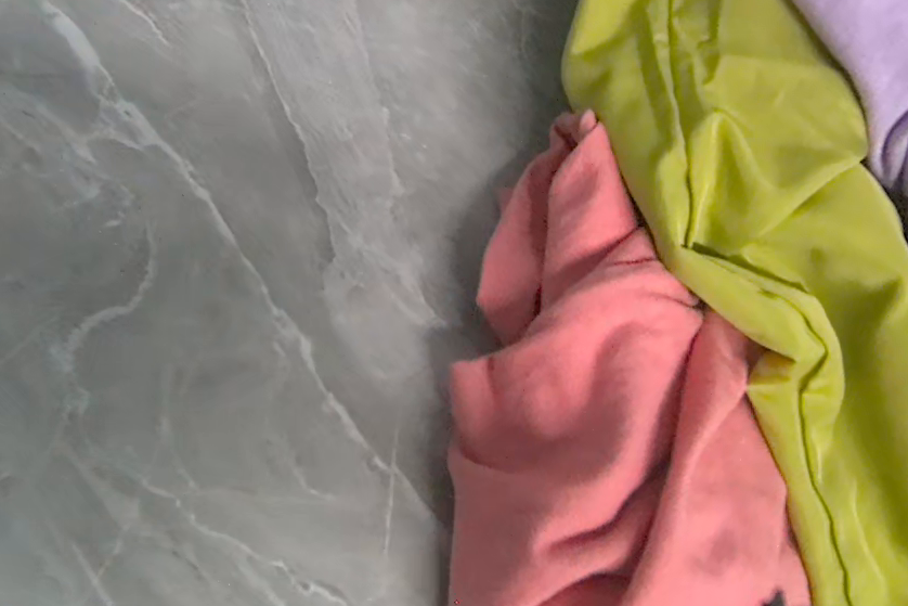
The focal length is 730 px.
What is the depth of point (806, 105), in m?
0.218
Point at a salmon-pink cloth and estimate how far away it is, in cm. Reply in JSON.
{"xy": [619, 533], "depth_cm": 18.6}
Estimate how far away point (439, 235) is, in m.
0.247
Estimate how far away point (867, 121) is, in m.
0.224
